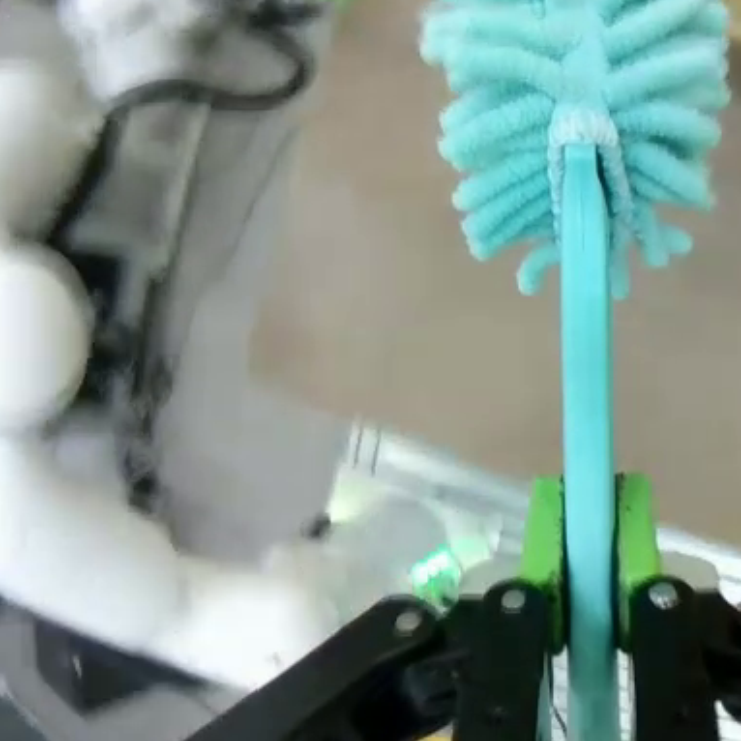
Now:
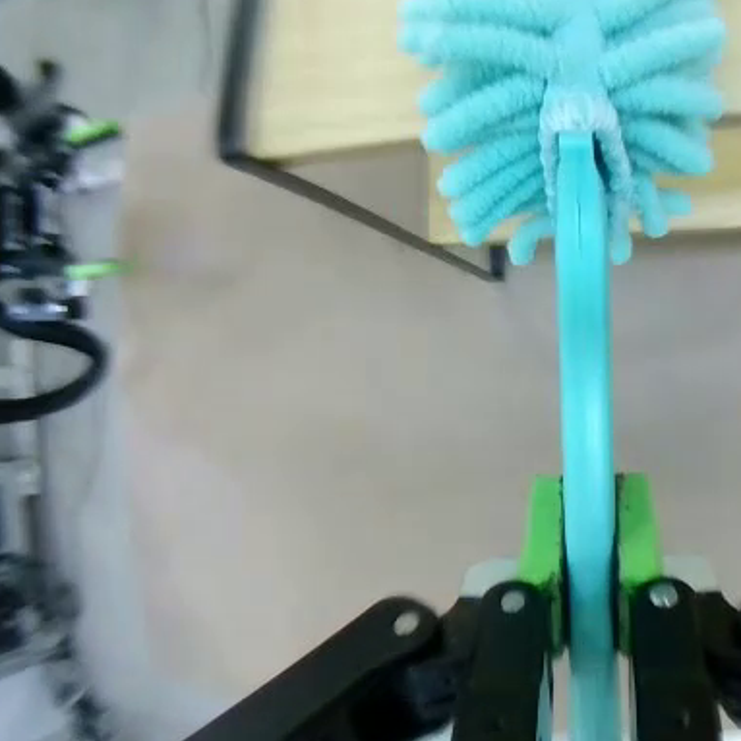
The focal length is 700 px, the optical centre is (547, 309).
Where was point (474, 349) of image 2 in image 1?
hidden
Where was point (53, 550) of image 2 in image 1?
[163, 333]
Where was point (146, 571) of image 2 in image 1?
[270, 286]
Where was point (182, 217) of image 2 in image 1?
[388, 11]
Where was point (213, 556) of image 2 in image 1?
[334, 279]
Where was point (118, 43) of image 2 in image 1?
out of view
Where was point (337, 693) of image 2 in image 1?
on the gripper
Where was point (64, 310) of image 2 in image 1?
[289, 30]
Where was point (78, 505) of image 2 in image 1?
[200, 296]
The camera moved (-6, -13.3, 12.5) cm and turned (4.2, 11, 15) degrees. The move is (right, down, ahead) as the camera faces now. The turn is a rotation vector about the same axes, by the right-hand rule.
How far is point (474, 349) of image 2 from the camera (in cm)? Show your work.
Match in image 1: hidden, so can't triangulate
Depth by eye ≈ 55.6 cm
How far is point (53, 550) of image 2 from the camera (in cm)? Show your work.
Match in image 1: (163, 333)
Lens distortion: too large to triangulate
Depth by eye ≈ 162.5 cm
